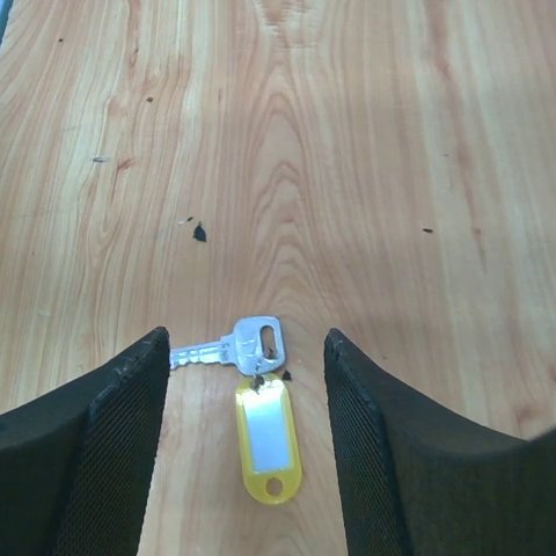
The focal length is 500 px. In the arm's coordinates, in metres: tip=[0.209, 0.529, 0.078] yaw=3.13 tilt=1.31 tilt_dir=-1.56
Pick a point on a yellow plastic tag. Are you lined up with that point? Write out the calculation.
Yellow plastic tag: at (264, 416)
Going straight down, the gripper lands at: (260, 381)
Error right in the image: about 0.001 m
Error up in the image: about -0.014 m
Image right, in the arm's axes = (cos(yaw), sin(yaw)) = (cos(3.13), sin(3.13)) = (-1.000, 0.012)
Image up, in the arm's axes = (-sin(yaw), cos(yaw)) = (-0.012, -1.000)
Move = error right * image right + error up * image up = 0.001 * (-1.000, 0.012) + (-0.014) * (-0.012, -1.000) = (-0.001, 0.014) m
Target = tip + move = (0.209, 0.529) + (-0.001, 0.014) = (0.208, 0.543) m
Length of the move = sqrt((-0.001)^2 + 0.014^2) = 0.014 m
Lined up (within 0.02 m)? 0.014 < 0.02, so yes
